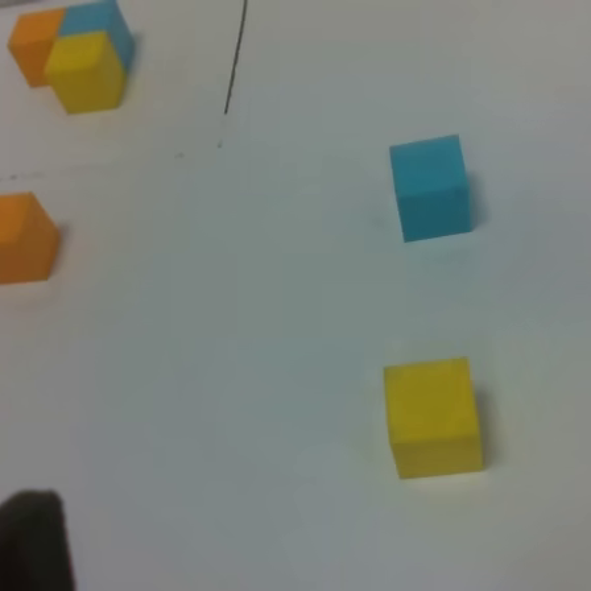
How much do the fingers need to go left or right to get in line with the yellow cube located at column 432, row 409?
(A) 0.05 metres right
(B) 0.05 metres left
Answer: A
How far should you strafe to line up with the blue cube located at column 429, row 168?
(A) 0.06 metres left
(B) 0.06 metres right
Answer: B
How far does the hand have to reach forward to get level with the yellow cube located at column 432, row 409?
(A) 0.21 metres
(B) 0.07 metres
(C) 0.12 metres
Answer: A
